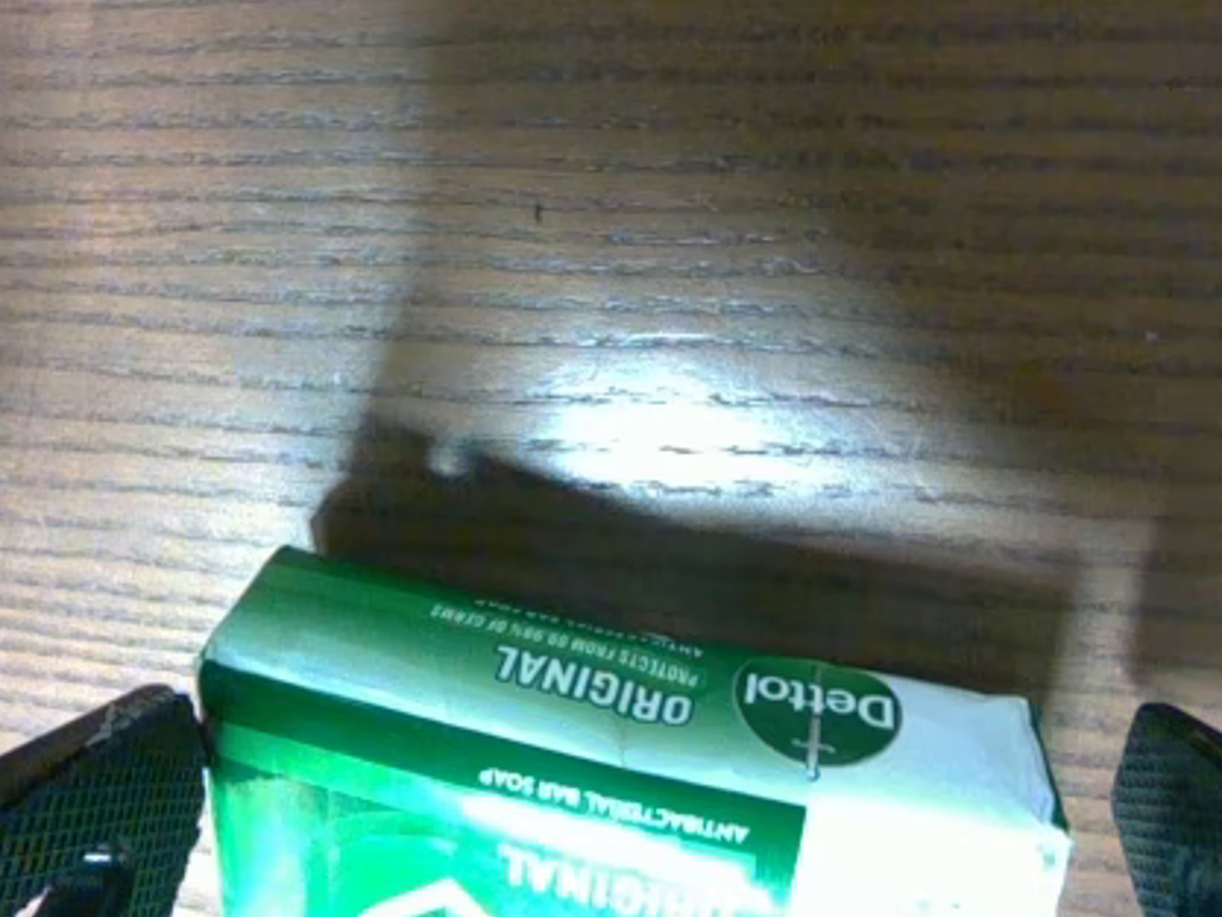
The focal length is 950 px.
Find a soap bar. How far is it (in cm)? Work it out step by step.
Location: (523, 783)
Endpoints: (215, 754), (1041, 754)
Size in the image = 1041 − 215 = 826 px
True size ≈ 8.1 cm
Distance = focal length × true size / size in the image = 950 × 8.1 / 826 = 9.3 cm
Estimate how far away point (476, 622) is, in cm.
9.8
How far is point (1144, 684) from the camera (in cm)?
10.6
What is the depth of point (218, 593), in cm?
12.3
